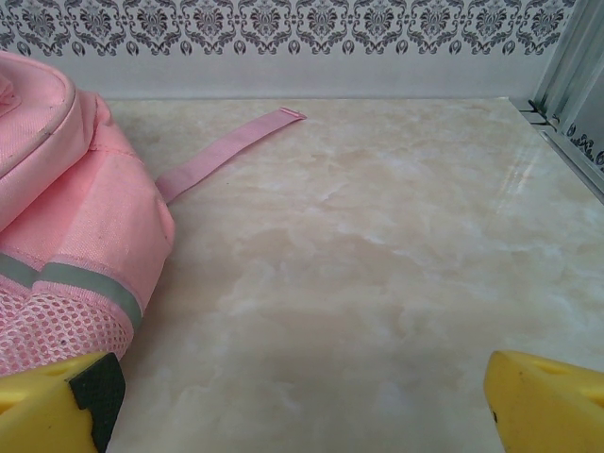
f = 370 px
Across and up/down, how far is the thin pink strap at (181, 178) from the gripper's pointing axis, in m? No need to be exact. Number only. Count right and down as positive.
(-0.10, 0.02)
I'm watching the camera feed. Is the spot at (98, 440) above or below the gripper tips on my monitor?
below
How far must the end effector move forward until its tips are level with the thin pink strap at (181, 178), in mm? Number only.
222
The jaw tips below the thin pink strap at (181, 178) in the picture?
yes
